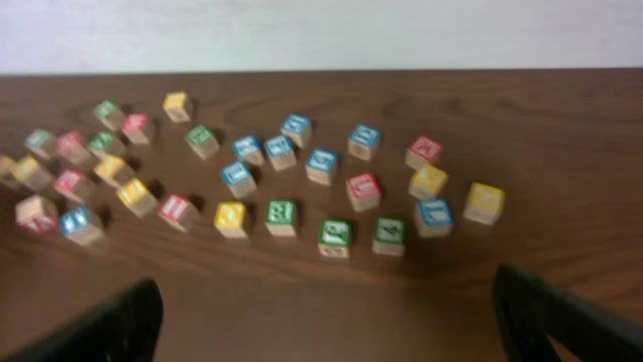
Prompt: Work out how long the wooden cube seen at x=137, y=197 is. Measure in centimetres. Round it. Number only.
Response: 5

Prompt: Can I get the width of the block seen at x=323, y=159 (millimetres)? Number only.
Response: 37

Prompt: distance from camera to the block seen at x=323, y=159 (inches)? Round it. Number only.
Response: 16

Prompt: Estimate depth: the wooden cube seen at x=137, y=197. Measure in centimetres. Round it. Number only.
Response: 40

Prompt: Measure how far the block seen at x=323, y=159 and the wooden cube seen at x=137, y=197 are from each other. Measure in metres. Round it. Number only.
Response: 0.24

